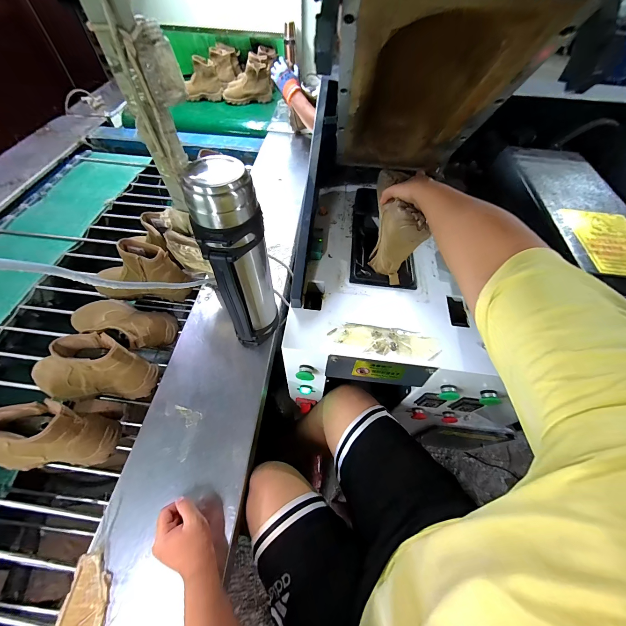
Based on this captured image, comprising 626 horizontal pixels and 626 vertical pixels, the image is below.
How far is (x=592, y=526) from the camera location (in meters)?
0.151

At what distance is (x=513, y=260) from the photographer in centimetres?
27.9

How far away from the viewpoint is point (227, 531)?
0.474 meters

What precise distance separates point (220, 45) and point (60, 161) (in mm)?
1105

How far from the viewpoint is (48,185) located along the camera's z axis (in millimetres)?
1056

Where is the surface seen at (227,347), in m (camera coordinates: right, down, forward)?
(-0.214, 0.087, 0.663)

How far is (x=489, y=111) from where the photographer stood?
0.469m

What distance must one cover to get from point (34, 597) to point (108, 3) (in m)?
1.673

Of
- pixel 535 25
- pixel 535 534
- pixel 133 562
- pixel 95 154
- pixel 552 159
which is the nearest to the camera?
pixel 535 534

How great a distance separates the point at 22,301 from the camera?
0.762 m

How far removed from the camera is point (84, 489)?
3.524 feet

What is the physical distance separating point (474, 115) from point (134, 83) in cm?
55.9

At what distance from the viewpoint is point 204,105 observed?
148.8cm

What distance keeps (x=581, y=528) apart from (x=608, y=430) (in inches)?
2.37

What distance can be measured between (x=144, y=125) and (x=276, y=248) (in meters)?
0.473

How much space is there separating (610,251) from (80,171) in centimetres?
170.9

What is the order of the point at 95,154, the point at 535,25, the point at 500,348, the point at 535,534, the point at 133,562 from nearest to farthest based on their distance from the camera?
1. the point at 535,534
2. the point at 500,348
3. the point at 535,25
4. the point at 133,562
5. the point at 95,154

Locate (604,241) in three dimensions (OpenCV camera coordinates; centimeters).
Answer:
(54.4, -13.4, 49.5)

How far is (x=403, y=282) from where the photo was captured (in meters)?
0.602

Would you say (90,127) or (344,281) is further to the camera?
(90,127)

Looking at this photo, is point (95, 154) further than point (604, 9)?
Yes

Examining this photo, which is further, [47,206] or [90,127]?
[90,127]

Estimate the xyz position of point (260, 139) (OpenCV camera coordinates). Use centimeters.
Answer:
(-25.1, -83.0, 126.9)
